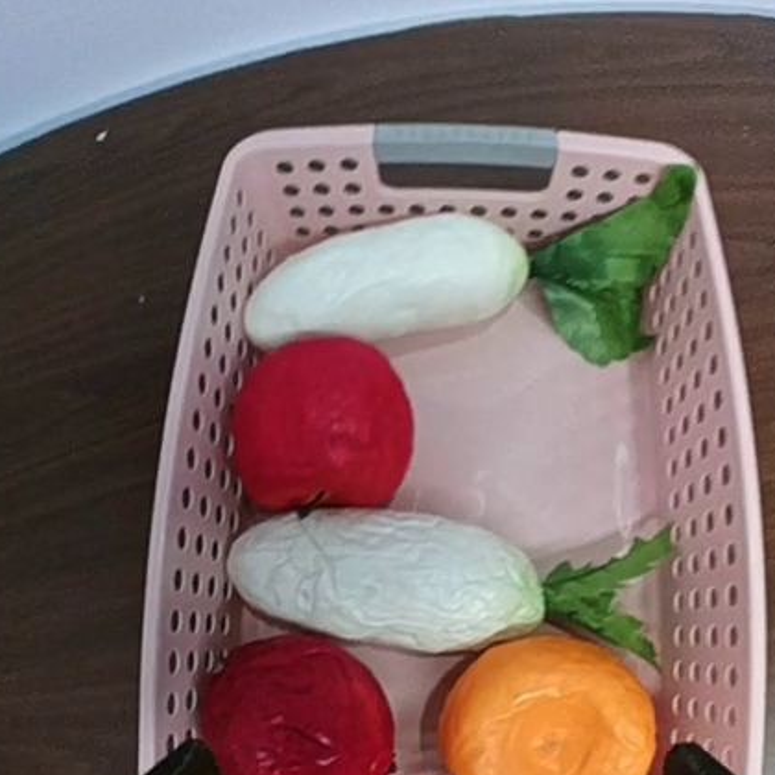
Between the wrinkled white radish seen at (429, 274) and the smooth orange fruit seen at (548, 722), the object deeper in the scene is the wrinkled white radish.
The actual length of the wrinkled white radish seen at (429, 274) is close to 0.13 meters.
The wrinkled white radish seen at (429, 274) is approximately 0.05 meters in width.
